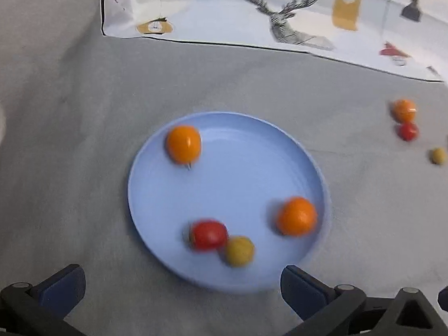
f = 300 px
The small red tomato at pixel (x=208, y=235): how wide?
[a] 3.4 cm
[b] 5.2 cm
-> a
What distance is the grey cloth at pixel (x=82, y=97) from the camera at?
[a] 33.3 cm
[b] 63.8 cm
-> a
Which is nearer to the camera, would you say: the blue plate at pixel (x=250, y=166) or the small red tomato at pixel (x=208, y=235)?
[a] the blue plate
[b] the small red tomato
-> b
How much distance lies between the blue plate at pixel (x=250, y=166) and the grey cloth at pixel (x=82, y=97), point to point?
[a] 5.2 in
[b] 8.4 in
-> b
